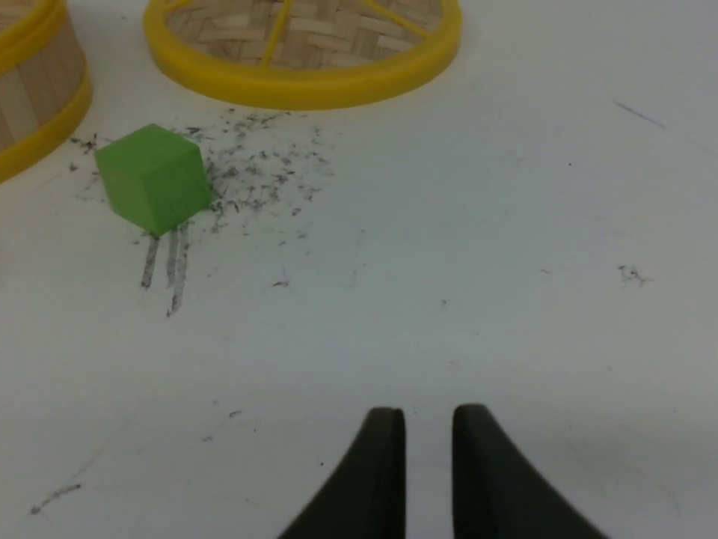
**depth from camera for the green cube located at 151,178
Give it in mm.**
Its depth is about 273 millimetres.

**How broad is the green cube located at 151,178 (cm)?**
About 4.4 centimetres, judging by the image.

